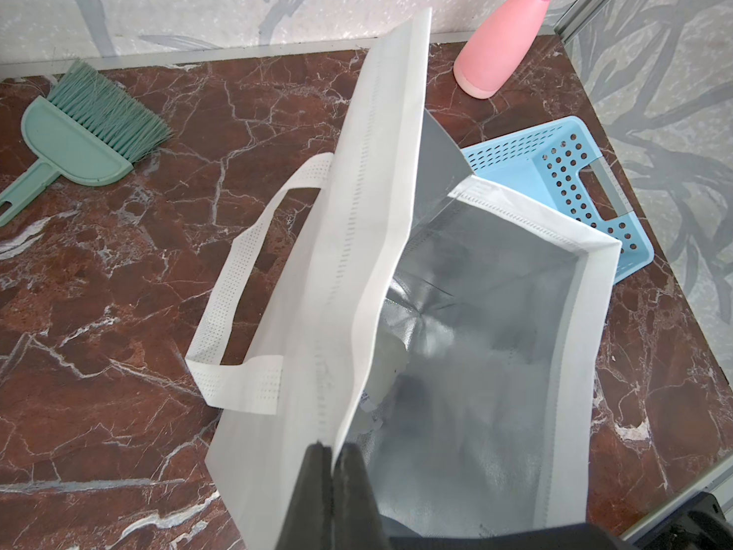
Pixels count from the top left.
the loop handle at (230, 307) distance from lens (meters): 0.36
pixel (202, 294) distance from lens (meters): 0.35
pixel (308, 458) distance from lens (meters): 0.09
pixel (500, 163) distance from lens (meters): 0.53
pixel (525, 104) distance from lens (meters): 0.60
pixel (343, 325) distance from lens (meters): 0.11
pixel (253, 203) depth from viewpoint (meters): 0.40
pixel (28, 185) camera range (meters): 0.31
